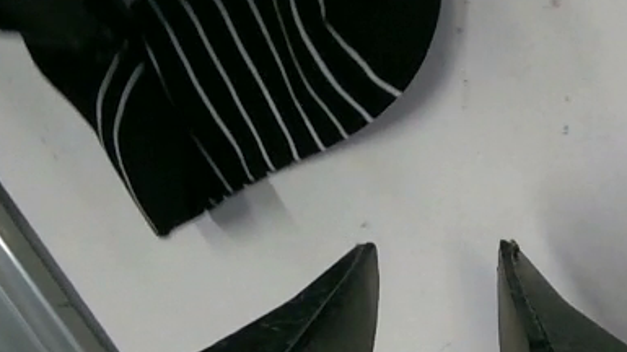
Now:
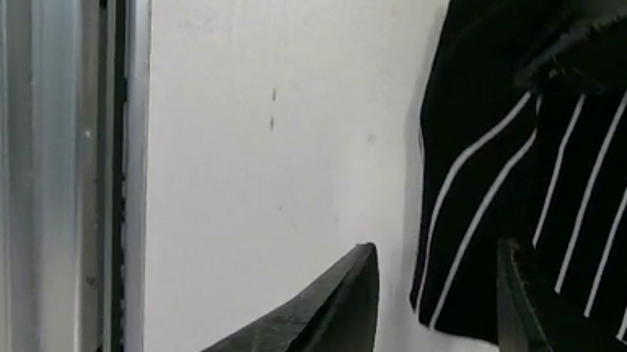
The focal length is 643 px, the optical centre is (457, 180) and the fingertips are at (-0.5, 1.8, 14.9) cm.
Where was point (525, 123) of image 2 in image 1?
[126, 65]
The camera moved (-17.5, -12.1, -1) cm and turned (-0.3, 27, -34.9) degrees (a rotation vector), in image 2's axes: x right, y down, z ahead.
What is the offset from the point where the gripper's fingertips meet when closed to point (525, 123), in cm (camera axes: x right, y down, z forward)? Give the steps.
Match in image 1: (126, 65)
Lens distortion: small
With the camera's turn undone = (126, 65) rotated by (0.3, -27, 34.9) degrees = (-184, -347)
Disparity in x = -184 - 525 = -709 px
Pixels from centre = -184 - 457 = -641 px
Depth = (focal length × move right - pixels from centre × move ahead) / disparity = (643 × (-17.5) - (-641) × (-1)) / (-709) = (-11252.5 - 641) / (-709) = -11893.5 / (-709) = 16.8 cm
Right of the camera = (x - centre x) × depth / focal length = (525 - 457) × 16.8 / 643 = 1.8 cm
Down from the camera = (y - centre y) × depth / focal length = (123 - 180) × 16.8 / 643 = -1.5 cm
From the fingertips = (right, down, depth) - fingertips = (1.8, -1.5, 16.8) - (-0.5, 1.8, 14.9) = (2.3, -3.3, 1.9) cm
Is that point where the fingertips would close? no
